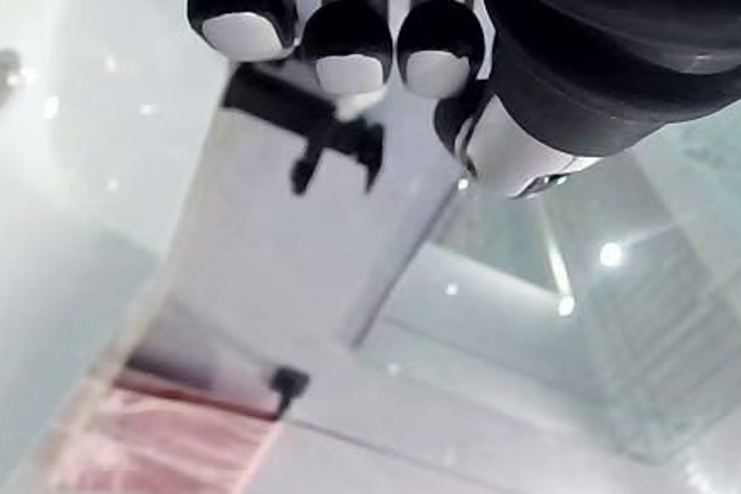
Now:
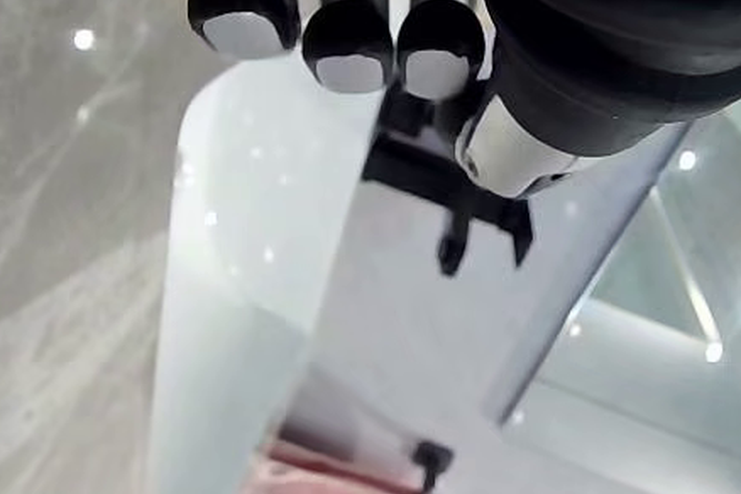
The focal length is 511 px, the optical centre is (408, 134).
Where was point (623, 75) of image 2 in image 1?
on the gripper
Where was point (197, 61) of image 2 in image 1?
out of view
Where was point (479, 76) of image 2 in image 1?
on the gripper
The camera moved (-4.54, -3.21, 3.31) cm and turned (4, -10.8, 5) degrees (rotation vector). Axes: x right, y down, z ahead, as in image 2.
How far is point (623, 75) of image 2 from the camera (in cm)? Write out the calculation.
In image 1: it moves with the camera, so can't triangulate
Depth by eye ≈ 7.4 cm
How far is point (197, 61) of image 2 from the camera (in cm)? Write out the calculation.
In image 1: out of view, so can't triangulate
Depth by eye ≈ 18.6 cm
